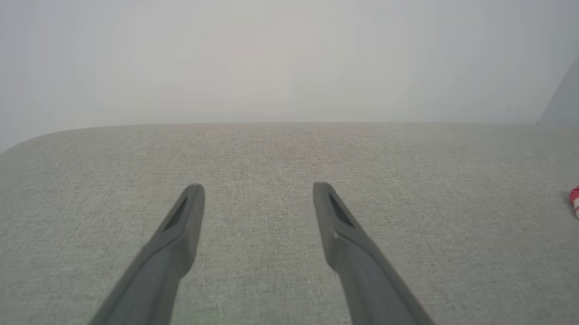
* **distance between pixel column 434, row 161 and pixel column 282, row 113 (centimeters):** 33.1
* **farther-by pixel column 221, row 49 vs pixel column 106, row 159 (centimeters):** 19.3
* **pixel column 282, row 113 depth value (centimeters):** 56.6
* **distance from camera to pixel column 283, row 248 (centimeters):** 19.7
